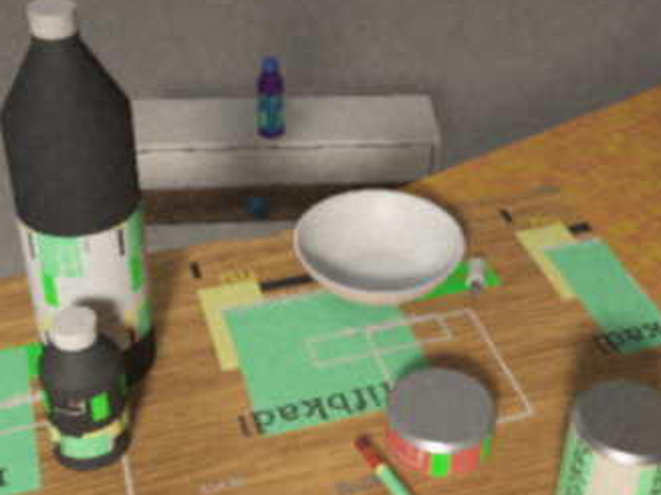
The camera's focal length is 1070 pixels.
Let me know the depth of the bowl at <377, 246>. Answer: 100.3 centimetres
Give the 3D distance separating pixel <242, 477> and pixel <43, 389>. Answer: 15.5 centimetres
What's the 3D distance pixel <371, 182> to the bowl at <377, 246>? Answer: 103.5 centimetres
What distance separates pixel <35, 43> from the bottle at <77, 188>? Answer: 10.1 centimetres
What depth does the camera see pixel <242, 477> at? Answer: 79.4 centimetres
